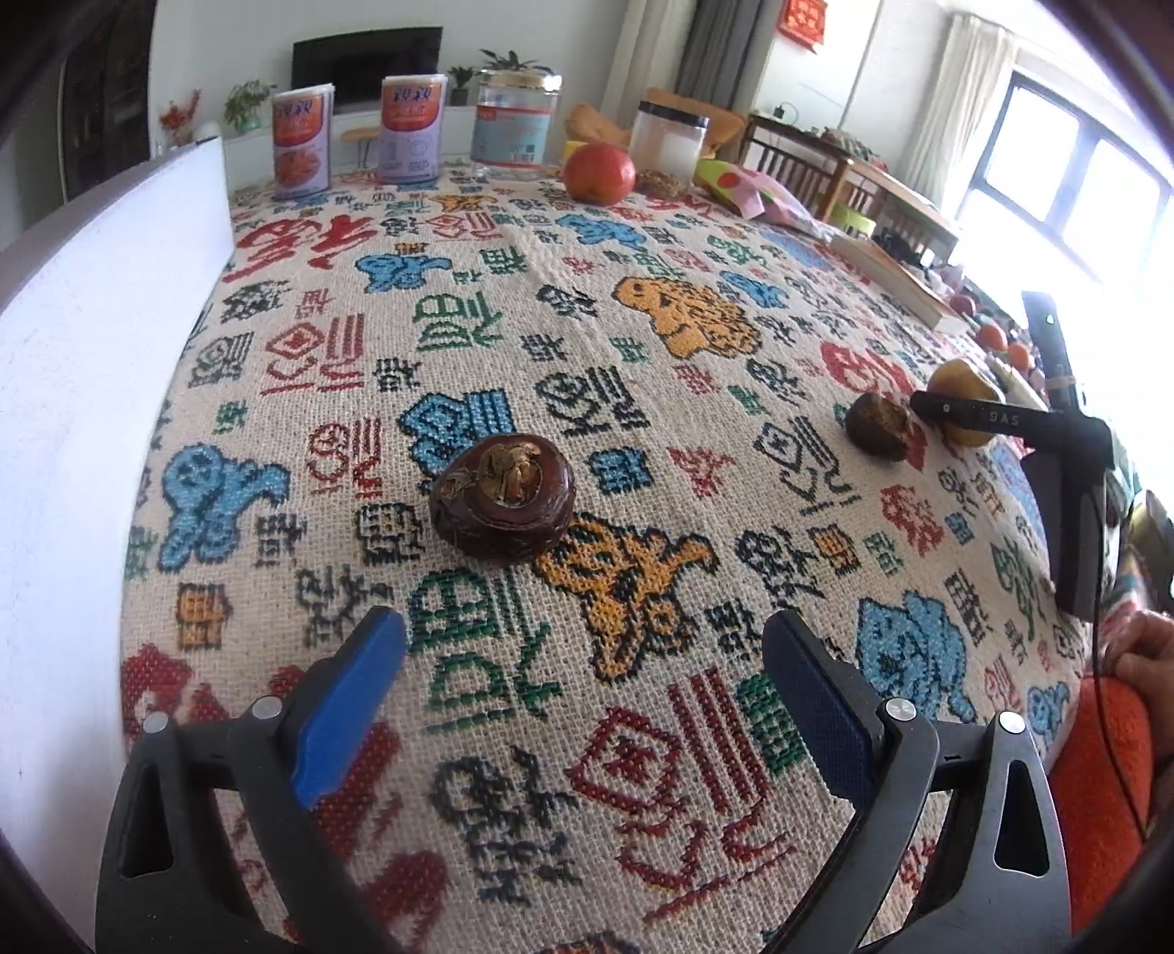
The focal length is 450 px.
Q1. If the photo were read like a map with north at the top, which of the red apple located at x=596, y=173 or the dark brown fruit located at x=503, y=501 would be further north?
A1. The red apple.

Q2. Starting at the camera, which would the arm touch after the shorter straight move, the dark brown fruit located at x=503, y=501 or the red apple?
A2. The dark brown fruit.

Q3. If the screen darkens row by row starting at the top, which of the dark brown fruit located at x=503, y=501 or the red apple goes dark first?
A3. The red apple.

